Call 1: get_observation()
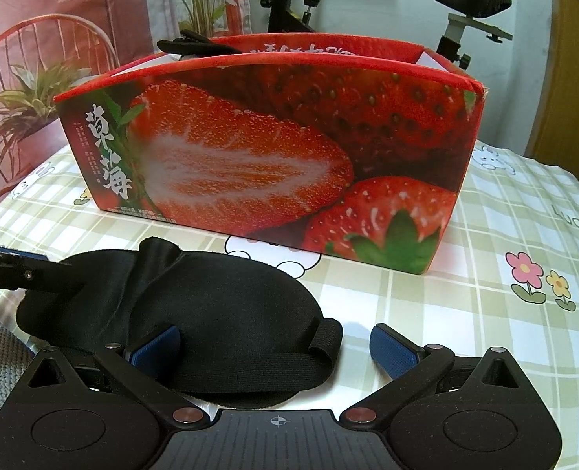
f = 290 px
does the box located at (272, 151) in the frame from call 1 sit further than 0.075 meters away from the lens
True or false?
True.

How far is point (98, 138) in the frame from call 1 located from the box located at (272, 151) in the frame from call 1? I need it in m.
0.146 meters.

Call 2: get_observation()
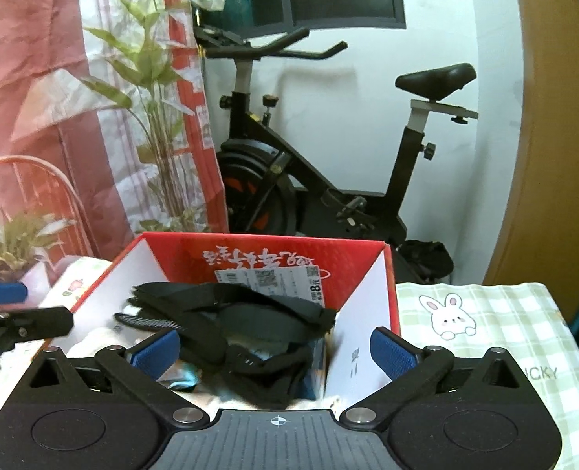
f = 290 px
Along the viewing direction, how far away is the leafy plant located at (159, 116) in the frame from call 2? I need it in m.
0.712 meters.

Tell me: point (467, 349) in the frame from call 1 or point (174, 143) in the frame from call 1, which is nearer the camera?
Point (467, 349) in the frame from call 1.

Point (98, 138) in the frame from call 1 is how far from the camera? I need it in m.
0.187 meters.

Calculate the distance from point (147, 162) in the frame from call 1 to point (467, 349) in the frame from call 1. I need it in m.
0.243 meters.

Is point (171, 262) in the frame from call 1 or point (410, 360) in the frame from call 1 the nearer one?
Point (410, 360) in the frame from call 1.

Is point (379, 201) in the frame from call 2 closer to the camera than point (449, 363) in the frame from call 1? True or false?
False.

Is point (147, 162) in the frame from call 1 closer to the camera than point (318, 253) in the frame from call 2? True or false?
True.

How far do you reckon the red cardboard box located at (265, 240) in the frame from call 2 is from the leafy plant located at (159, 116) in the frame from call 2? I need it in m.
0.617 meters.

